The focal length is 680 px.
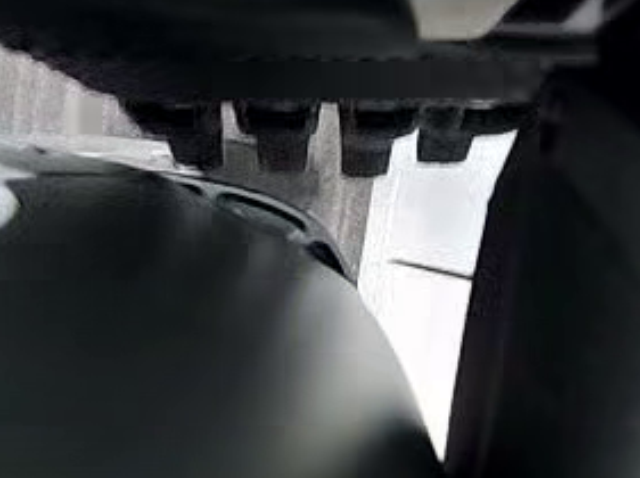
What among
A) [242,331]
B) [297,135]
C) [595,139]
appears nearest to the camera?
[595,139]

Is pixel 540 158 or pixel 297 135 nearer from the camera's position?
pixel 540 158

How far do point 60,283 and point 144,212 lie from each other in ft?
0.081

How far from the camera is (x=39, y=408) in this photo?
68 mm

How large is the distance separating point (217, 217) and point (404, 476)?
55mm

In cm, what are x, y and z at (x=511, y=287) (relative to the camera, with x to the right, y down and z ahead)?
(1.7, 0.4, 6.1)

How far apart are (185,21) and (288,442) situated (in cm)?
4.3

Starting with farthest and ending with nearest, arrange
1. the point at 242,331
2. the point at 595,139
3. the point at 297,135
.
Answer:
the point at 297,135, the point at 242,331, the point at 595,139

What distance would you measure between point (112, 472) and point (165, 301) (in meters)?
0.029

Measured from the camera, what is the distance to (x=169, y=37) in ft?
0.209

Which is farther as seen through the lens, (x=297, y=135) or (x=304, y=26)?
(x=297, y=135)

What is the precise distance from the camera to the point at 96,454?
6.4 cm

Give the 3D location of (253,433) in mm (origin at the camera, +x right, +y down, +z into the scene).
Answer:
(-7, 21, 72)

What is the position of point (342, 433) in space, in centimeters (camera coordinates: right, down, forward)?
(0.3, 2.2, 7.5)

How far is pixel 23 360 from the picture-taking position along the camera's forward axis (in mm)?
74

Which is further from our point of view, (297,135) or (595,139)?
(297,135)

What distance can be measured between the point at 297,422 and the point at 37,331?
0.032 meters

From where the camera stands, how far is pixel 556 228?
0.055 meters

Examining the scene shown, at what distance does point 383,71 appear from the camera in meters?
0.071

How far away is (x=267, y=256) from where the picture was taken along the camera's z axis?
103 mm

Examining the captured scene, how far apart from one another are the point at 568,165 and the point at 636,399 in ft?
0.061

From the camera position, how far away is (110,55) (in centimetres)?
6.8

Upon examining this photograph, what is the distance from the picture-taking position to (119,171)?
13.5 centimetres
